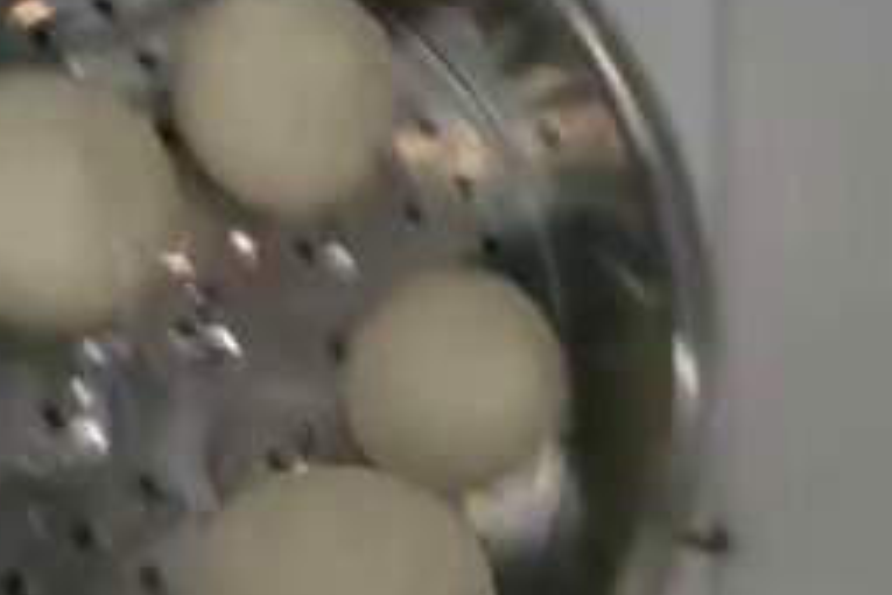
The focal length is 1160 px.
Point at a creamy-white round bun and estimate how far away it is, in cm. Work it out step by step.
Pixel: (285, 103)
Edges: (176, 96), (393, 96)
Size in the image = 393 - 176 = 217 px
Actual size: about 6.7 cm
Depth = focal length * actual size / size in the image = 1160 * 6.7 / 217 = 35.8 cm
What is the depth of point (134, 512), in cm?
35.3
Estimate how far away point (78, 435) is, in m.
0.352
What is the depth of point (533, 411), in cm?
35.7
